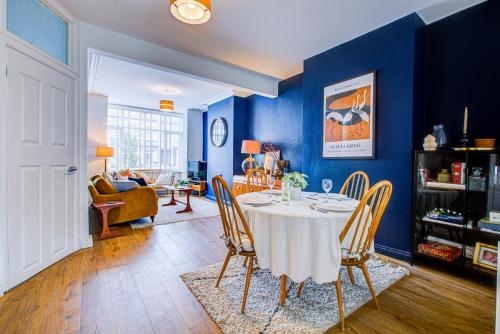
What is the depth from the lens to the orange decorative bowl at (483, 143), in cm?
195.7
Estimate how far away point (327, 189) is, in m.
1.893
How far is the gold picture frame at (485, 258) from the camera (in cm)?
197.7
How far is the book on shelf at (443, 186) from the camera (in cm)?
217.4
